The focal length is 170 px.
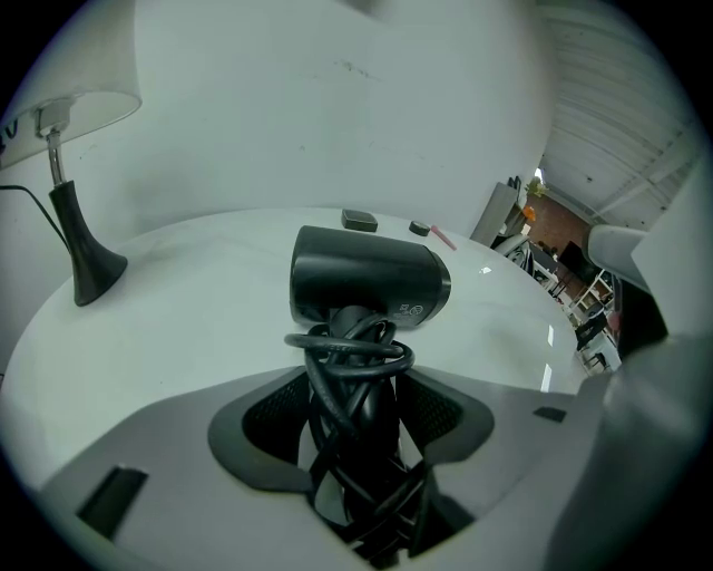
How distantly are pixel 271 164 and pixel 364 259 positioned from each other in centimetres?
29.3

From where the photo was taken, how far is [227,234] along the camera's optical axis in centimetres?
20.7

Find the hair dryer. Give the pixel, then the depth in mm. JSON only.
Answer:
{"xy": [373, 280], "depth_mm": 114}

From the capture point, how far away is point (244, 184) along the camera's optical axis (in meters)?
0.248

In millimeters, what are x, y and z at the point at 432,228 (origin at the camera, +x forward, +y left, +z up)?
(431, -214, 160)

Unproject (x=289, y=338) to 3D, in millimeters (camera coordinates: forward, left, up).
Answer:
(97, 41, -33)

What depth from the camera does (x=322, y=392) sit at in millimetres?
78

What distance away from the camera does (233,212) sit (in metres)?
0.264

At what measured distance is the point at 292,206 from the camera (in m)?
0.325

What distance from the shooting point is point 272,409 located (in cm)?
6.3

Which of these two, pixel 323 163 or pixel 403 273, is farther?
pixel 323 163

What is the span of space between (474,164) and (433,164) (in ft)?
0.885

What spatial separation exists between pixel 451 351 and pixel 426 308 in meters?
0.065

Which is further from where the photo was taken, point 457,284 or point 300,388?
point 457,284

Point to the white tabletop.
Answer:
(191, 336)

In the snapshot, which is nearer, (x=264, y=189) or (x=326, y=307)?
(x=326, y=307)

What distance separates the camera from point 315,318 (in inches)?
4.69

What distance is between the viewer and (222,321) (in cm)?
11.6

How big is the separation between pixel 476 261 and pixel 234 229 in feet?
1.608
